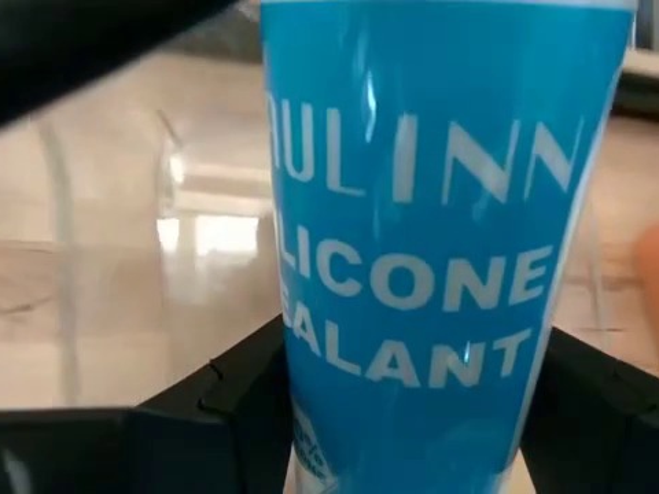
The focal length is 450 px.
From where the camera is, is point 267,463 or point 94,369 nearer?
point 267,463

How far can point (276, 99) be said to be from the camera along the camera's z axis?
5.9 centimetres

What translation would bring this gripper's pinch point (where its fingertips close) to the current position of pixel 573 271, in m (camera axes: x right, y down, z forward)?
(0.127, -0.006, 0.146)

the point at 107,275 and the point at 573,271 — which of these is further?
the point at 573,271

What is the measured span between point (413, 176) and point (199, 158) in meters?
0.191

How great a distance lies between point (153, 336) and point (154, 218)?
0.055 m

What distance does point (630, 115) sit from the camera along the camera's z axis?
10.73 inches

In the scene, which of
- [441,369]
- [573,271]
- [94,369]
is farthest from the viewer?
[573,271]

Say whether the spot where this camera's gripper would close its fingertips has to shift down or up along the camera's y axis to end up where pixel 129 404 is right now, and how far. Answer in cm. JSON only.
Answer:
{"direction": "down", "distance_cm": 5.1}

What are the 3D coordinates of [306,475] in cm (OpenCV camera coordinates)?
(-0.4, 4.4, 8.4)

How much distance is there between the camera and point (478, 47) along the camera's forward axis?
0.045 metres

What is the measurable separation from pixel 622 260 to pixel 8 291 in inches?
12.82

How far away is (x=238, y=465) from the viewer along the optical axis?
6.4 cm

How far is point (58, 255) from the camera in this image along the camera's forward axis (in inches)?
8.21

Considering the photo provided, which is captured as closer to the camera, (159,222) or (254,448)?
(254,448)

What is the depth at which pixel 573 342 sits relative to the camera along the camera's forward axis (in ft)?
0.260

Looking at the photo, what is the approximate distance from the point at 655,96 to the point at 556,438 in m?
0.285

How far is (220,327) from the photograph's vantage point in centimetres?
21.7

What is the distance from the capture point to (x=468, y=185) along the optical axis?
51mm

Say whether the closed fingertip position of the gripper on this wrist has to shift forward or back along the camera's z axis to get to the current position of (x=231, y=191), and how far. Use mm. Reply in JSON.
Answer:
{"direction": "forward", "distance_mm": 117}

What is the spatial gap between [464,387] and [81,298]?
0.196 m

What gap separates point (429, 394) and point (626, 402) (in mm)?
27

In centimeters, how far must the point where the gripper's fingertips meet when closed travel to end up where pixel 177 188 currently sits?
15.2

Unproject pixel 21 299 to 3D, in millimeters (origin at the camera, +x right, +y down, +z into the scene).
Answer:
(-135, 23, 204)

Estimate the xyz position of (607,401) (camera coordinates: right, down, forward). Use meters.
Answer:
(0.039, 0.022, 0.059)

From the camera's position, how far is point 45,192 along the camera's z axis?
0.210 metres

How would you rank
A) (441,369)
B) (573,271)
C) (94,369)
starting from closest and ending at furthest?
(441,369)
(94,369)
(573,271)
